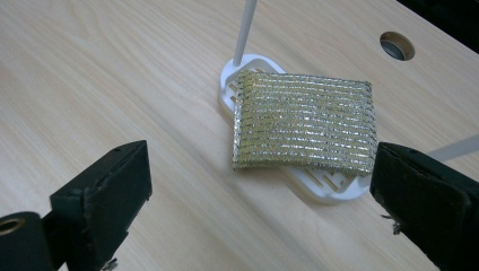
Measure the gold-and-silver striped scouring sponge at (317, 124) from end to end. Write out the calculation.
True size ≈ 12.1 cm
Edges: (236, 119), (375, 128)
Size in the image = √((375 - 236)² + (128 - 119)²) = 139 px
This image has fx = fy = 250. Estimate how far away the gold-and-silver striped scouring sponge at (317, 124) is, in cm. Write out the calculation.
Distance = focal length · true size / size in the image = 250 · 12.1 / 139 = 21.8 cm
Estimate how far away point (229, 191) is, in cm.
21.1
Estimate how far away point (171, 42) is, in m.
0.263
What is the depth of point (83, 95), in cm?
22.7
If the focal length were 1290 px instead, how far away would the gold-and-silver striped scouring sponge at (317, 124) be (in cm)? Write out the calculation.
Distance = focal length · true size / size in the image = 1290 · 12.1 / 139 = 112.3 cm
